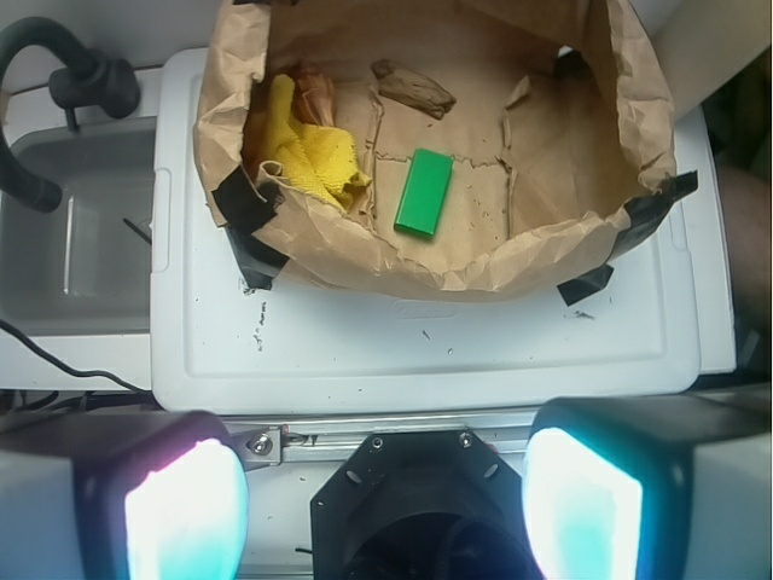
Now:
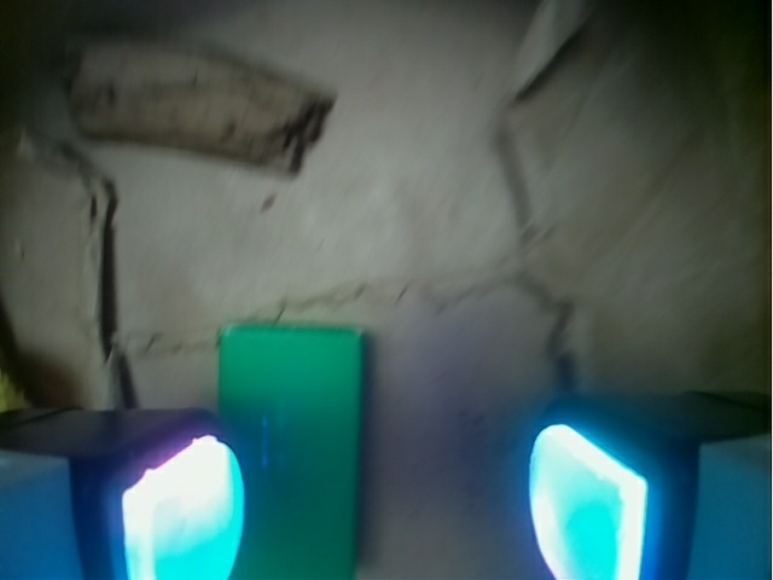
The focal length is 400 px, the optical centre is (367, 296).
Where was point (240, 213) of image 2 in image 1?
[421, 126]
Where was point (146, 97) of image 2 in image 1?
[408, 86]
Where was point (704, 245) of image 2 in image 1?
[558, 165]
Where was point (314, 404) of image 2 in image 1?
[437, 173]
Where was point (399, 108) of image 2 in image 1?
[474, 108]
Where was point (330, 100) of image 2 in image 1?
[455, 101]
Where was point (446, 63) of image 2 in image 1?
[490, 99]
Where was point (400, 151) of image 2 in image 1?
[472, 120]
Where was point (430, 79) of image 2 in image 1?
[485, 102]
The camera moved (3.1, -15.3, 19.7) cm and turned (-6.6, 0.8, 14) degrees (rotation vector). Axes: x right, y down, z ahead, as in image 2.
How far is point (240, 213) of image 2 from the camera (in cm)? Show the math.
In image 1: (421, 126)
Lens distortion: small
Corrected for the turn = (421, 126) rotated by (6.6, -0.8, -14) degrees = (367, 61)
Parallax in y = 61 - 213 = -152 px
Pixels from centre = 61 - 296 = -235 px
Depth = (focal length · move down - pixels from centre · move ahead) / parallax = (400 · (-15.3) - (-235) · 19.7) / (-152) = (-6120 - (-4629.5)) / (-152) = -1490.5 / (-152) = 9.8 cm
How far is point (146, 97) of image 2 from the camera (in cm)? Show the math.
In image 1: (408, 86)
Lens distortion: too large to triangulate
Depth ≈ 8.0 cm
